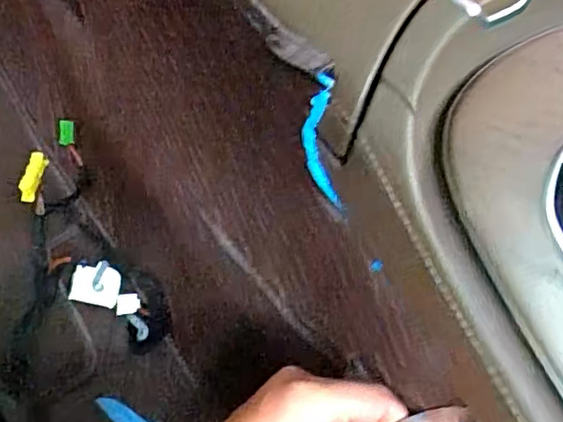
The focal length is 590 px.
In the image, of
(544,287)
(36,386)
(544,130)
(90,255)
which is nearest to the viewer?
(544,287)

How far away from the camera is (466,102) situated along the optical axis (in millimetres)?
271

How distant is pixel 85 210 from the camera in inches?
25.74

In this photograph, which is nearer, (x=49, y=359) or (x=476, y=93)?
(x=476, y=93)

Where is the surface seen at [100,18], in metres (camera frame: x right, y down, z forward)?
(-0.174, -0.186, 0.572)

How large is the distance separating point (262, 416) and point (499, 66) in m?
0.214

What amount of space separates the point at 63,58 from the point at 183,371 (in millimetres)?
352

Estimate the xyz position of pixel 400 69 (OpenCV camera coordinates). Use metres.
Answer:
(0.054, -0.065, 0.272)

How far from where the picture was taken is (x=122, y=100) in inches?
26.45

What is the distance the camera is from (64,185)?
0.743m

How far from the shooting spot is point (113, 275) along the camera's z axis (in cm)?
63.8

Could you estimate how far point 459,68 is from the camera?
0.917 feet

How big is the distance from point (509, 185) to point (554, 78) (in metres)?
0.066

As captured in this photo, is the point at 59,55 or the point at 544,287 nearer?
the point at 544,287

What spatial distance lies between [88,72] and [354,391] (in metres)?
0.478

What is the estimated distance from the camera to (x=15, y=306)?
2.009 feet

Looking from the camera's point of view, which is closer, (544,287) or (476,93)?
(544,287)

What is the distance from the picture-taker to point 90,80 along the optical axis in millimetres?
650

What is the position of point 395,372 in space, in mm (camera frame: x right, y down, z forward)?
(64, 91, 334)

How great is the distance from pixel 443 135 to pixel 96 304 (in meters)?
0.469

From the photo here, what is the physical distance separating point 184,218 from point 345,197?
331 mm

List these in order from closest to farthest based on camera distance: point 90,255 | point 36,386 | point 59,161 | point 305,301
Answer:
1. point 305,301
2. point 36,386
3. point 90,255
4. point 59,161

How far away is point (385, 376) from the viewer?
0.340 metres
